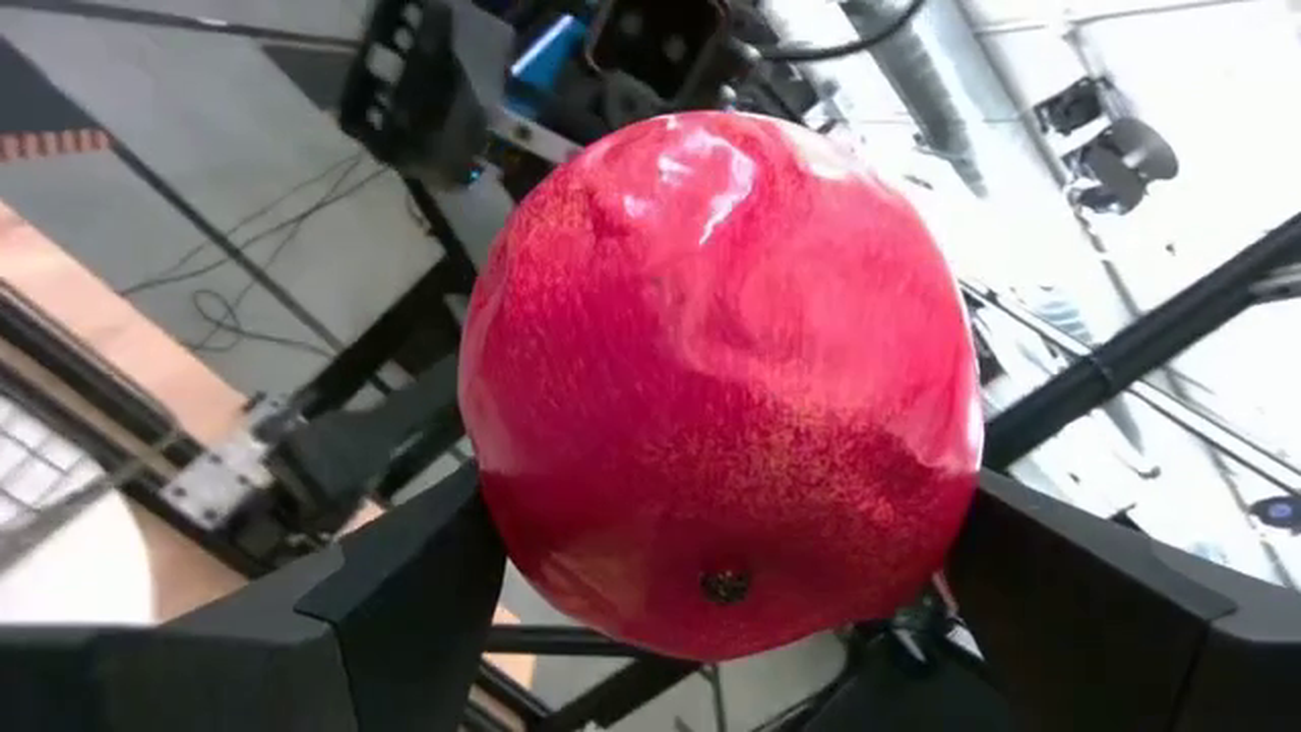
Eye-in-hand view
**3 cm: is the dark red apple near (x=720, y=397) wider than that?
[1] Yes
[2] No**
1

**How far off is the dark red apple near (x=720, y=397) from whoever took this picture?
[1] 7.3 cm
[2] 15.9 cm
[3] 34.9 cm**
1

